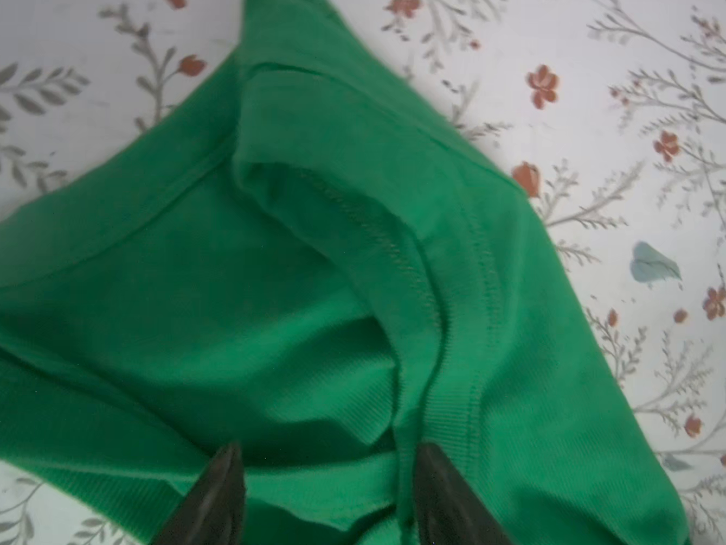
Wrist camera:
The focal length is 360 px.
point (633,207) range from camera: 183 millimetres.
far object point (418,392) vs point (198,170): Point (418,392).
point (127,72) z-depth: 117 millimetres.
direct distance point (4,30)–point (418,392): 185 millimetres.
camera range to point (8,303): 109 millimetres.
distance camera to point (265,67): 120 millimetres.
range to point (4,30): 106 millimetres.
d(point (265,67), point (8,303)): 111 millimetres.
